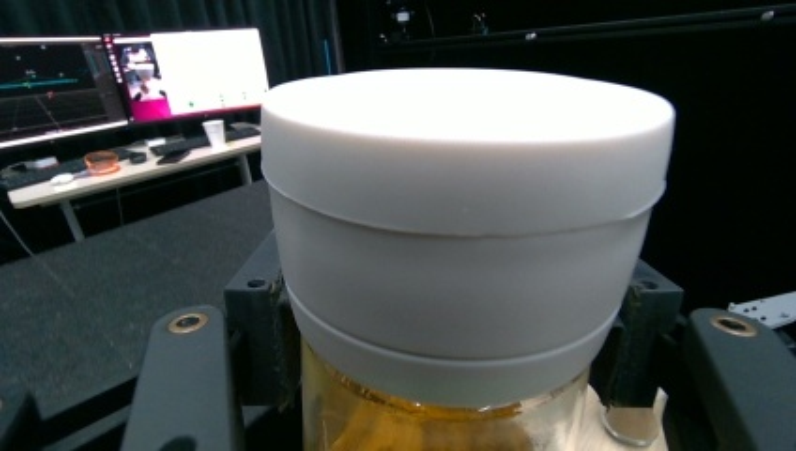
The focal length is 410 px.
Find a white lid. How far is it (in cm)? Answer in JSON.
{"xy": [474, 149], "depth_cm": 4.4}
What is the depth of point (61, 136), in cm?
142.0
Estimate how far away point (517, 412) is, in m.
0.06
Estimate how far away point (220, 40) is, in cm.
161.7
